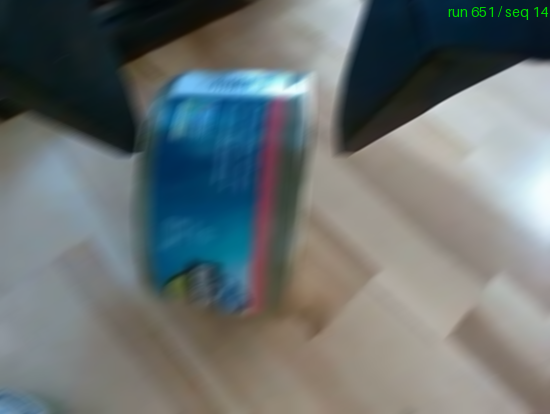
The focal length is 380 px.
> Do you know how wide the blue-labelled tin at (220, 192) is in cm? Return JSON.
{"result_cm": 4.5}
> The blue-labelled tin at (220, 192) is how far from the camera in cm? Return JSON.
{"result_cm": 9.8}
